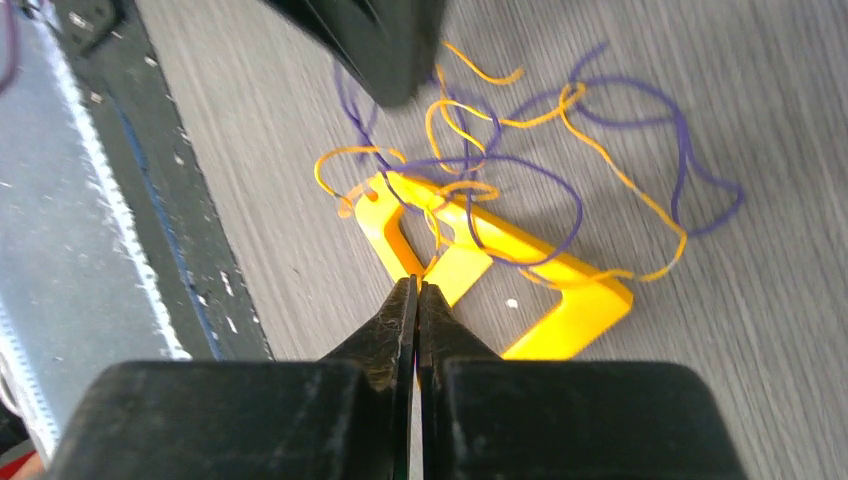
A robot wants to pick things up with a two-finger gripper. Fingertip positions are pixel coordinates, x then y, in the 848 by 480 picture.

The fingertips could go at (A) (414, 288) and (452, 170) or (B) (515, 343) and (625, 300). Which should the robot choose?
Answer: A

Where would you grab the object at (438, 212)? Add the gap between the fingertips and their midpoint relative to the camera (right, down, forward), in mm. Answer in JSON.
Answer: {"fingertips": [[456, 303], [508, 195]], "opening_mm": 63, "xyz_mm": [26, 6, 210]}

